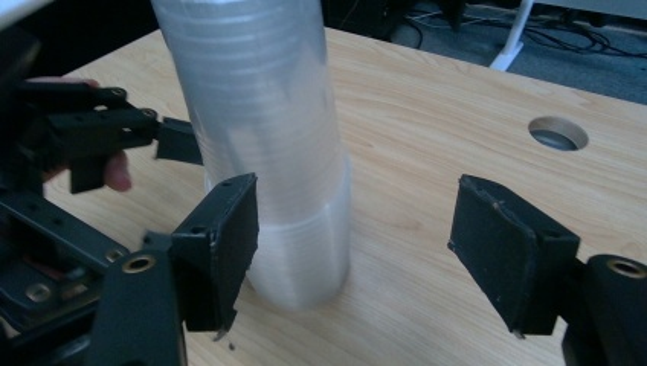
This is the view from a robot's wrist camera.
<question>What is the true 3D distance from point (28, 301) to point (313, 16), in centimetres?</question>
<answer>about 12.6 centimetres</answer>
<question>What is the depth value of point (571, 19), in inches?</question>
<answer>about 64.5 inches</answer>
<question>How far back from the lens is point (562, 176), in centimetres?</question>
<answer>about 27.5 centimetres</answer>
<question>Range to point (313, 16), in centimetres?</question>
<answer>about 10.5 centimetres</answer>
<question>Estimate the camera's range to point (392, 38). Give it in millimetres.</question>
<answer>about 1697 millimetres</answer>
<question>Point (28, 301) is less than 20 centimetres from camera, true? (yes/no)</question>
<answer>yes</answer>
